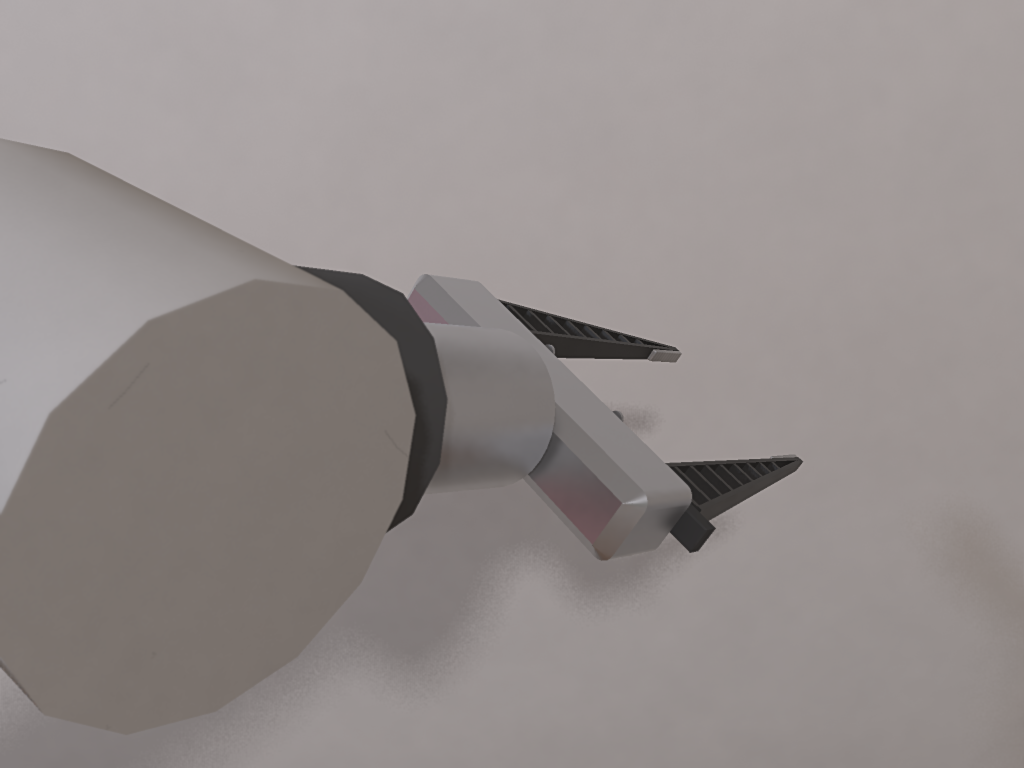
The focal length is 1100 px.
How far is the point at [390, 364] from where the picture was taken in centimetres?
21.4 centimetres
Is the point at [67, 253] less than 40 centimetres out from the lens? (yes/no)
yes
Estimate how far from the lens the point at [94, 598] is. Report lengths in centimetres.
18.1 centimetres
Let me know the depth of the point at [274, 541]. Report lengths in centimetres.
20.8 centimetres
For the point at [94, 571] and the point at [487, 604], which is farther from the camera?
the point at [487, 604]
